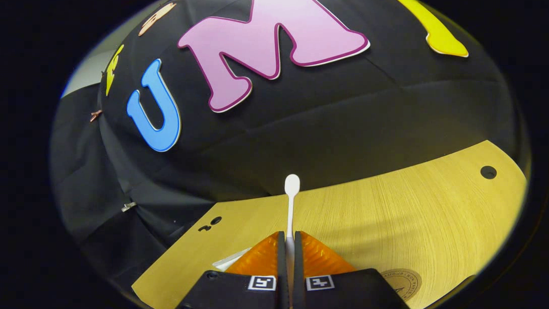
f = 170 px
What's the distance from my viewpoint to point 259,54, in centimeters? Somewhere near 26.4 cm.
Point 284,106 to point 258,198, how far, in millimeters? roughly 388 mm
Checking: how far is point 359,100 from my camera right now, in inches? Roughly 10.6 in.
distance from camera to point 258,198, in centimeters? The depth is 56.3 cm.
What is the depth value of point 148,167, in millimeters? Roughly 609 mm from the viewpoint.
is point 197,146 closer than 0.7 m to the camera yes
